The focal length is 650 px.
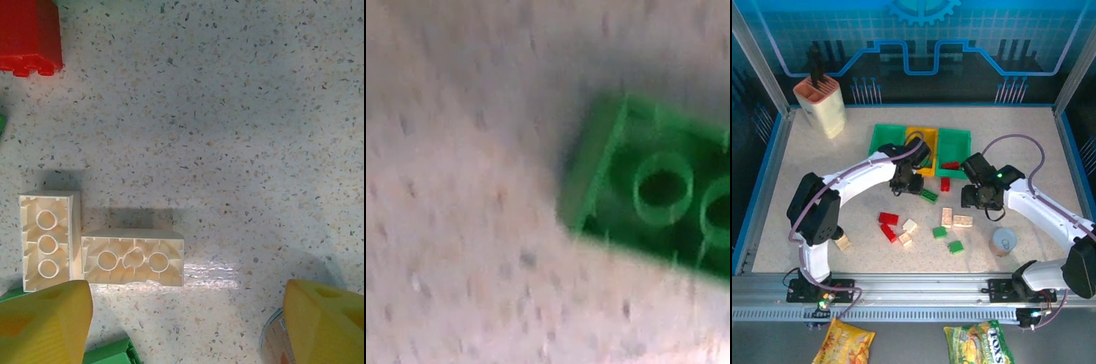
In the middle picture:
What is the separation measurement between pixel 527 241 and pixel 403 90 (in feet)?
0.155

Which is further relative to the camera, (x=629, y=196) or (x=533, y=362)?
(x=533, y=362)

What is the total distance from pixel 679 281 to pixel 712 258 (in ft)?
0.072

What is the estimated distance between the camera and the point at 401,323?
0.158 metres

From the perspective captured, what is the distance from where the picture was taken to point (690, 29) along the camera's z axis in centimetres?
15.8

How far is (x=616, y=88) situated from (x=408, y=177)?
5.3cm

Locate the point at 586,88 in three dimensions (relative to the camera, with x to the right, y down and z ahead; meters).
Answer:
(0.009, -0.022, 0.156)

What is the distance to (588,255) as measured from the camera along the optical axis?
0.164 metres

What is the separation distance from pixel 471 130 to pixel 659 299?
65mm

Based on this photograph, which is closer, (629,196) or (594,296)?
(629,196)

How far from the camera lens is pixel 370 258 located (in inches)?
6.04

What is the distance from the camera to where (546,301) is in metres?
0.164

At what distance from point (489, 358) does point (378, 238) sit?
4.3 centimetres

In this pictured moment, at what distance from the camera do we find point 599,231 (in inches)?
5.55

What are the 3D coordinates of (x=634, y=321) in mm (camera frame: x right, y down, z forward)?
(22, 36, 170)

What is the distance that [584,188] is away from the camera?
5.56 inches

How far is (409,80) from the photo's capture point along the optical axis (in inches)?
5.81

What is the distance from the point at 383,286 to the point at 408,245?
0.012 metres

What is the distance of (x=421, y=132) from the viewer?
0.150m

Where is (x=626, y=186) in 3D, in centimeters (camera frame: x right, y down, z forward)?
(1.6, 0.1, 14.1)
